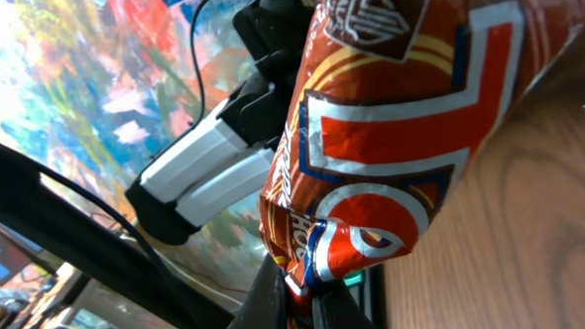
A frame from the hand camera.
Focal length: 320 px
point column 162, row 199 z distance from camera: 45.8 cm
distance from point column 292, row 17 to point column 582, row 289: 31.7 cm
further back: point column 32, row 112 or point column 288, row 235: Point column 32, row 112
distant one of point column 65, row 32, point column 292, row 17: Point column 65, row 32
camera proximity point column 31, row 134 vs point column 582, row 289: Point column 582, row 289
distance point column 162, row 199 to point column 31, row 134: 128.3 cm
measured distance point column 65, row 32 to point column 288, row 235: 126.6 cm
